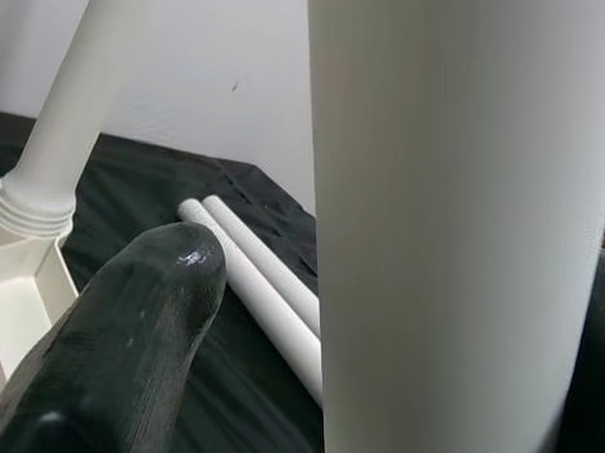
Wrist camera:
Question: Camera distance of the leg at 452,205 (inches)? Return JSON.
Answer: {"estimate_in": 2.1}

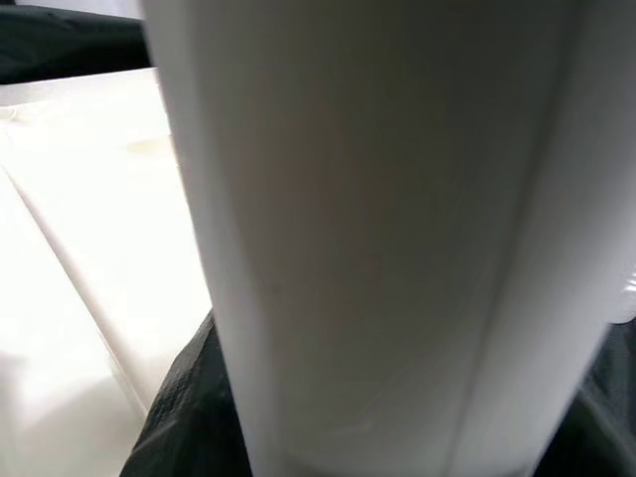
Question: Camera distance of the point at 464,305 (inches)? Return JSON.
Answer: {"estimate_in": 2.2}

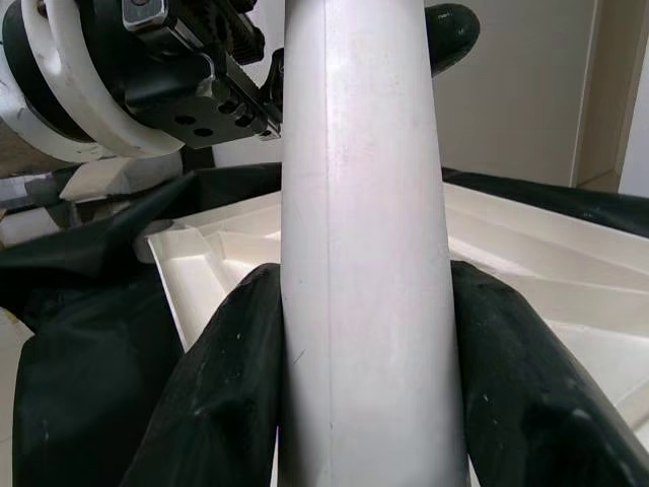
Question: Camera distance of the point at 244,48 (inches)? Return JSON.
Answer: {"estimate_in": 6.1}

